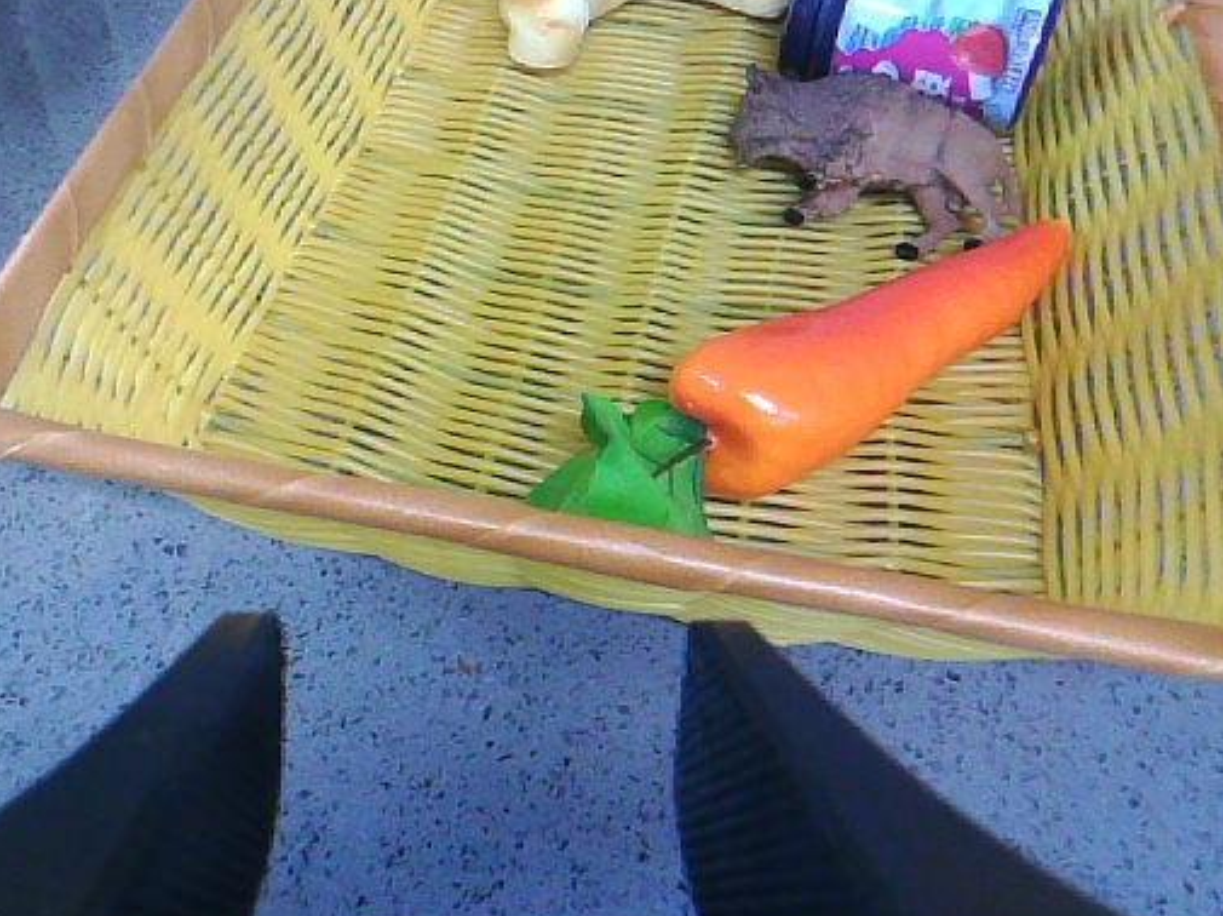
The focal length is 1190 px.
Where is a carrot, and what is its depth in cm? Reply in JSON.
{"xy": [785, 391], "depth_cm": 28.7}
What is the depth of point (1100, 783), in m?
0.272
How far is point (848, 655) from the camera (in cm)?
29.1
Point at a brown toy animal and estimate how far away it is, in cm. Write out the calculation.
Location: (860, 132)
Opposite edges: (736, 119), (1021, 205)
Size in pixels = √((1021 − 736)² + (205 − 119)²) = 298 px
Real size ≈ 9.0 cm
Depth = focal length × real size ÷ size in pixels = 1190 × 9.0 ÷ 298 = 35.9 cm
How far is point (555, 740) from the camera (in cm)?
27.9
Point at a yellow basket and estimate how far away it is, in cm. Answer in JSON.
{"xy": [323, 294], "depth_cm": 35.5}
